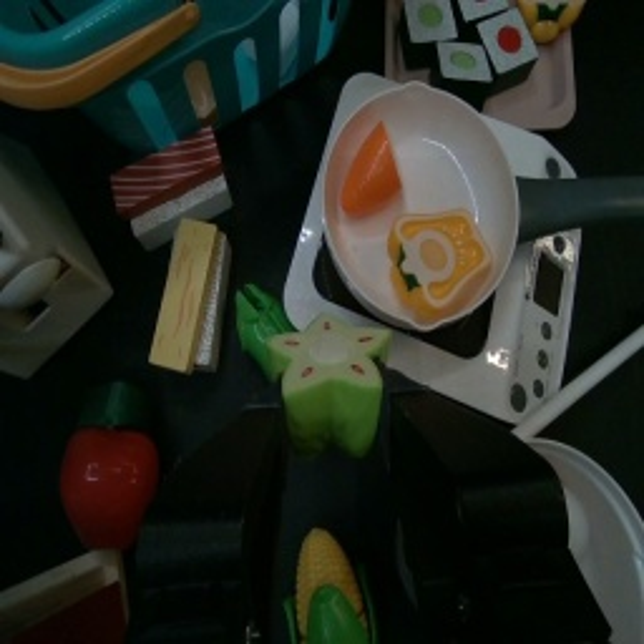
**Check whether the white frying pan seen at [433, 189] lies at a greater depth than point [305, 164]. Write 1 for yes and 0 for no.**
0

